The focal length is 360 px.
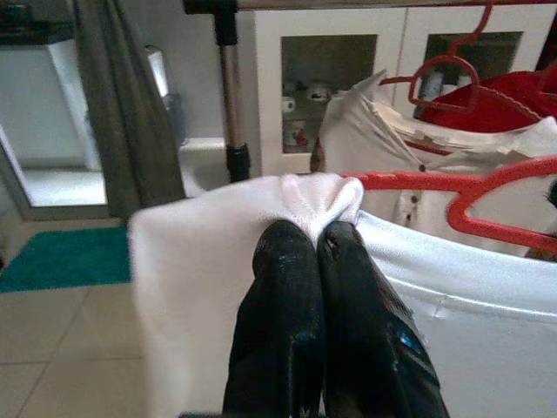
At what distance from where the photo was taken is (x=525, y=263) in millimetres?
119

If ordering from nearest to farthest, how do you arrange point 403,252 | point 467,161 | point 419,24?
point 403,252
point 467,161
point 419,24

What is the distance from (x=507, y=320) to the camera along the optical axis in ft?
0.410

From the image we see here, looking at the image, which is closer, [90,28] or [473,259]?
[473,259]

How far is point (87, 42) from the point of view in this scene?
3.249 feet

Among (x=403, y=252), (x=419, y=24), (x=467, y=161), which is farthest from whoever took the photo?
(x=419, y=24)

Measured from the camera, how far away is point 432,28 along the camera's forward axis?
2.829 ft

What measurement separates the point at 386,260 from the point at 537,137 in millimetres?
389

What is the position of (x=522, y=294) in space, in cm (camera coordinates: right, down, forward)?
(8.2, 2.9, 12.1)

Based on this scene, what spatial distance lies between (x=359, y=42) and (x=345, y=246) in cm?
93.1

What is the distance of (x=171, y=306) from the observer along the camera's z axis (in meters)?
0.130

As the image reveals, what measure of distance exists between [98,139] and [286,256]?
122.4cm

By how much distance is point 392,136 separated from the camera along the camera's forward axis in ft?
1.639

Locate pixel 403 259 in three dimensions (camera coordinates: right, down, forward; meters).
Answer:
(0.039, 0.016, 0.114)

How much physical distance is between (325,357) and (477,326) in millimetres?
89

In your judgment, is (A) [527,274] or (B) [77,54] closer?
(A) [527,274]

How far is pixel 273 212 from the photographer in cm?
10.0

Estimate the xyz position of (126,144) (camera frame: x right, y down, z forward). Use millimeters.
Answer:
(-502, -212, 1141)

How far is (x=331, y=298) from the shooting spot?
0.068 metres

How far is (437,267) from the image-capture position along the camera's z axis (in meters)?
0.116

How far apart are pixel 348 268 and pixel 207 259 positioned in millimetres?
60

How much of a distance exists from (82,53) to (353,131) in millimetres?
892
